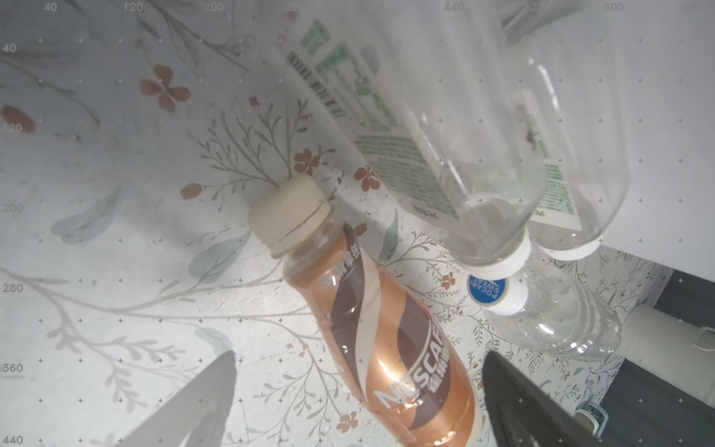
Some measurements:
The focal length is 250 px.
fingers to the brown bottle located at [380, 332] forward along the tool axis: 1.5 centimetres.
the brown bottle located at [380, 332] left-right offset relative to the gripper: Right: 1.1 centimetres.
